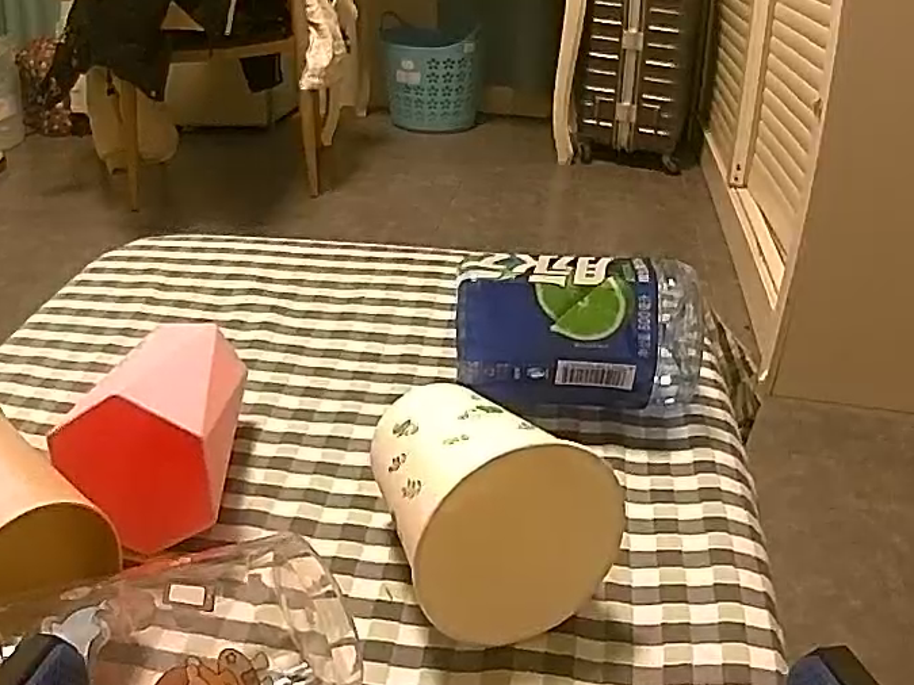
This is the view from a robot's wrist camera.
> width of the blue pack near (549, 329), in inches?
3.4 inches
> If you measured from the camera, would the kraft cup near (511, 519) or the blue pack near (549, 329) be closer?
The kraft cup
